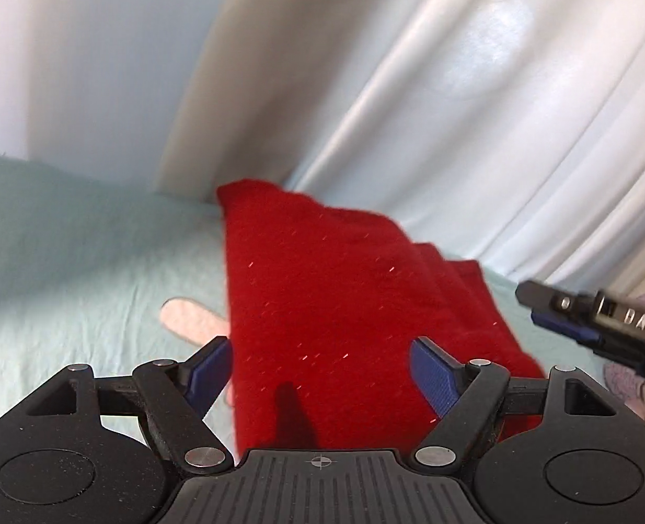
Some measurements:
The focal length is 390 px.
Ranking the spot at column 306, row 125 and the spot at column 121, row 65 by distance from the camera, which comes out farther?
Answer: spot at column 306, row 125
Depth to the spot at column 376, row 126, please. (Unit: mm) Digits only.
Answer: 404
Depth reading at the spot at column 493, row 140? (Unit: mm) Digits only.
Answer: 446
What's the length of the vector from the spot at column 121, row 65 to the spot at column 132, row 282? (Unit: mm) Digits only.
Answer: 210
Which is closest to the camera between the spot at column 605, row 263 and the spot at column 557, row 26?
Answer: spot at column 557, row 26
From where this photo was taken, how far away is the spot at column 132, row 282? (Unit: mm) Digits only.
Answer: 298
